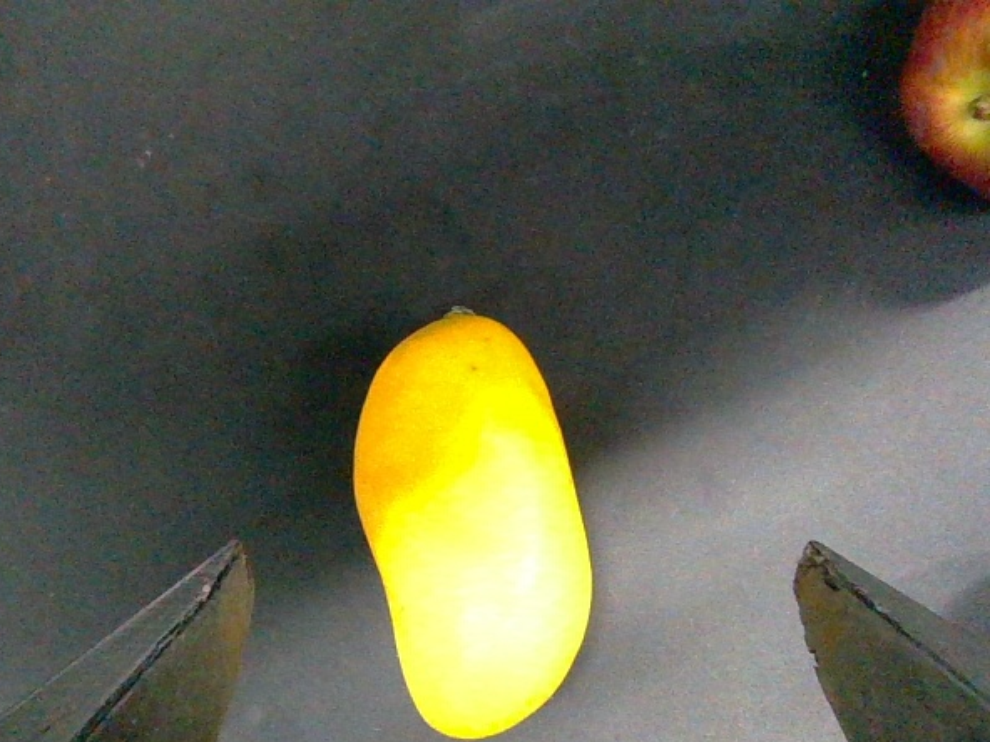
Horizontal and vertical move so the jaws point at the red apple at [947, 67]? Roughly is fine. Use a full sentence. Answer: To face the red apple at [947, 67] head-on, the hand should translate 125 millimeters to the right and 60 millimeters up.
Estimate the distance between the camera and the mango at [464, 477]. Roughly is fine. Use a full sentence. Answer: The mango at [464, 477] is at a depth of 170 millimeters.
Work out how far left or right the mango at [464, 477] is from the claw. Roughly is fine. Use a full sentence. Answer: The left-right offset of the mango at [464, 477] with respect to the end effector is 6 millimeters to the left.
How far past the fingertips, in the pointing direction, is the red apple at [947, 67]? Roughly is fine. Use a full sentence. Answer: Depth-wise, along the approach, the red apple at [947, 67] lies in front of the fingers by 127 millimeters.
